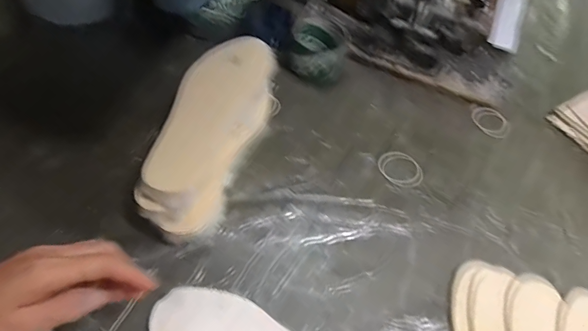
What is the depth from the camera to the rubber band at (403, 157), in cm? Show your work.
Edges: (378, 168), (421, 168)
Physical size across the view ≈ 5.9 cm
Apparent size = 421 − 378 = 43 px
Focal length ≈ 400 px
Depth = focal length × physical size / apparent size = 400 × 5.9 / 43 = 54.9 cm
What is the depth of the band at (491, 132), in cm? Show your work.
Edges: (473, 107), (506, 135)
Physical size across the view ≈ 6.5 cm
Apparent size = √((506 − 473)² + (135 − 107)²) = 43 px
Depth = focal length × physical size / apparent size = 400 × 6.5 / 43 = 60.5 cm
